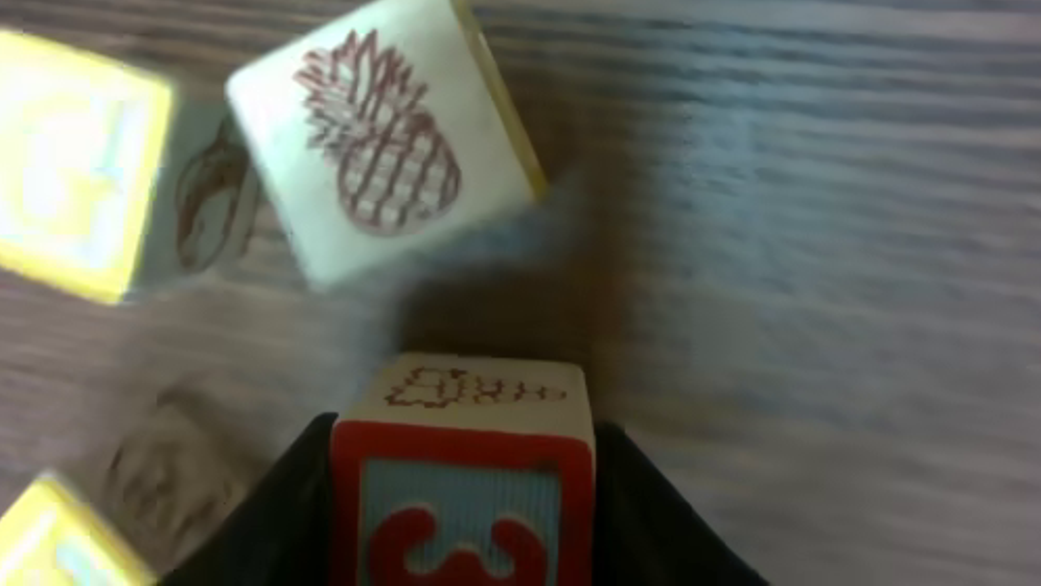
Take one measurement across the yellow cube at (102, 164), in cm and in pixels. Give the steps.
True size ≈ 3.2 cm
Opposite edges: (67, 289), (131, 63)
Size in the image = sqrt((131 - 67)^2 + (289 - 63)^2) = 235 px
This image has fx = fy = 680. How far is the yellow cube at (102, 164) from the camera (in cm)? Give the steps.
Distance from the camera = focal length * true size / size in the image = 680 * 3.2 / 235 = 9.3 cm
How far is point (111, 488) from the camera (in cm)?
12.2
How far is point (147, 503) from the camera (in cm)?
11.8
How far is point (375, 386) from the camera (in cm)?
9.1
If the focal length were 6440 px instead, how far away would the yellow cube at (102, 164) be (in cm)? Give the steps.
Distance from the camera = focal length * true size / size in the image = 6440 * 3.2 / 235 = 87.7 cm
